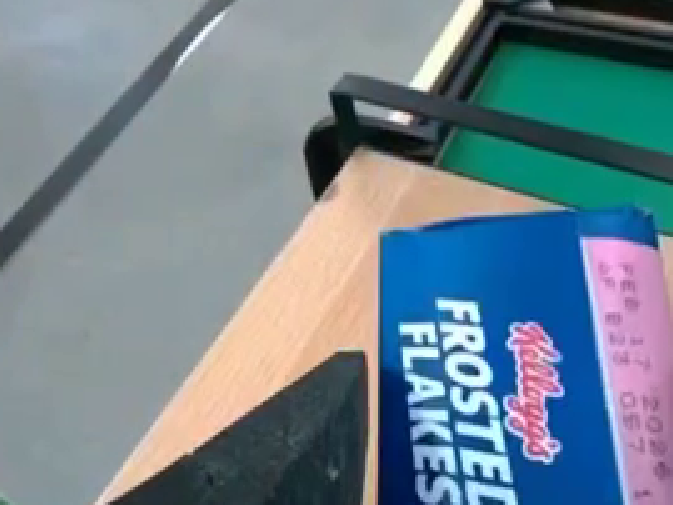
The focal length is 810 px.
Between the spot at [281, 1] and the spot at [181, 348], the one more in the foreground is the spot at [181, 348].
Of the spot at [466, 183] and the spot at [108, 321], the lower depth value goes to the spot at [466, 183].
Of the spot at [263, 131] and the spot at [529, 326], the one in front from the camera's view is the spot at [529, 326].
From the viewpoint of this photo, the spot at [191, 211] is 1.67 m away.
